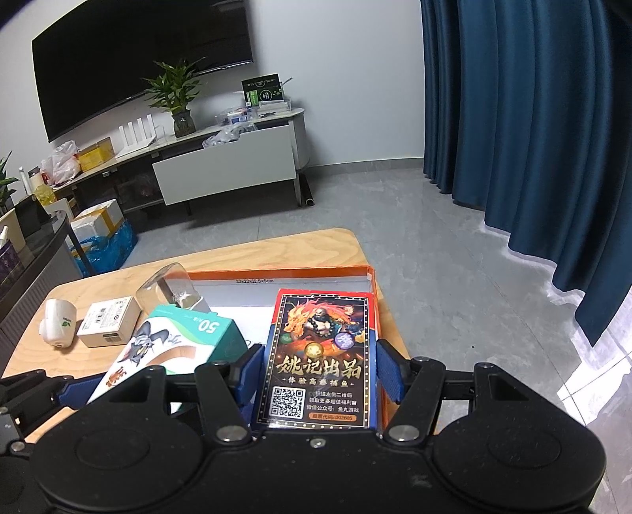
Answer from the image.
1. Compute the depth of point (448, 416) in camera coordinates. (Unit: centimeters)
About 56.4 centimeters.
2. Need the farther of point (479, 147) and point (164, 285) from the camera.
Point (479, 147), I'd say.
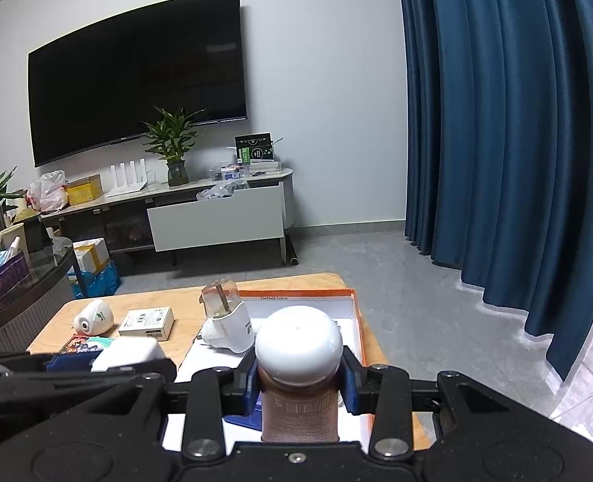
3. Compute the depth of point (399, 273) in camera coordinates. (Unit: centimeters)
About 145.4 centimeters.
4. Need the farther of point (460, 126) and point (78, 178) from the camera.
Point (78, 178), I'd say.
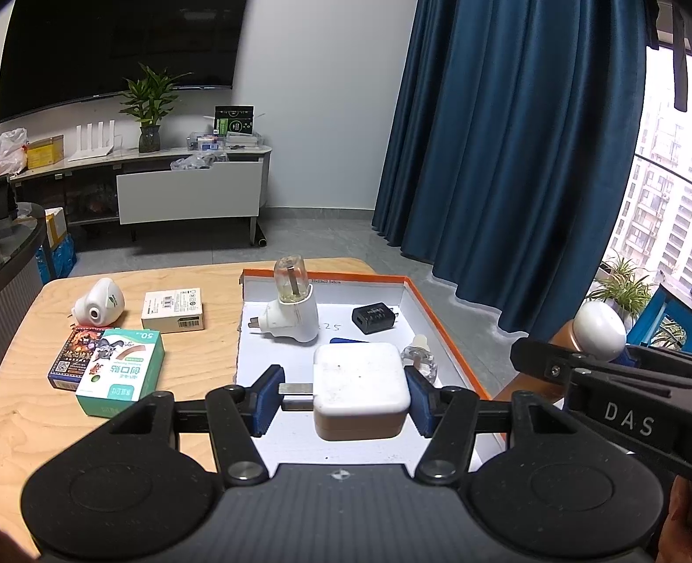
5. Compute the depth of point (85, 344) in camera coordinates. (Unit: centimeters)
About 27.2 centimeters.
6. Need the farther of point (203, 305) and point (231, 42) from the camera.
Point (231, 42), I'd say.
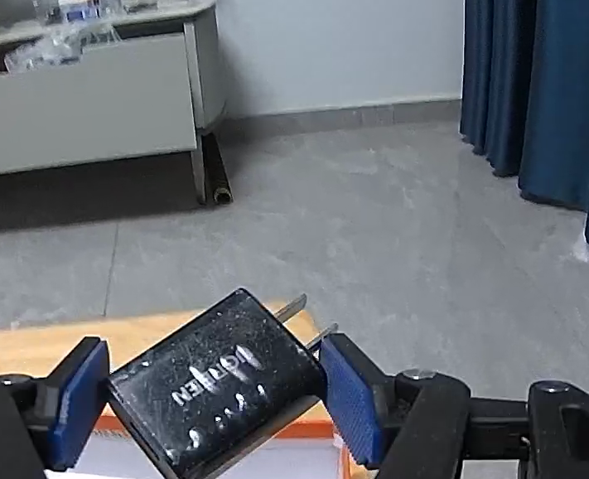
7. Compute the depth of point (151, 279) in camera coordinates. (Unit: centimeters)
About 117.5 centimeters.
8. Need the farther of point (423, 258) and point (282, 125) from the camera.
Point (282, 125), I'd say.
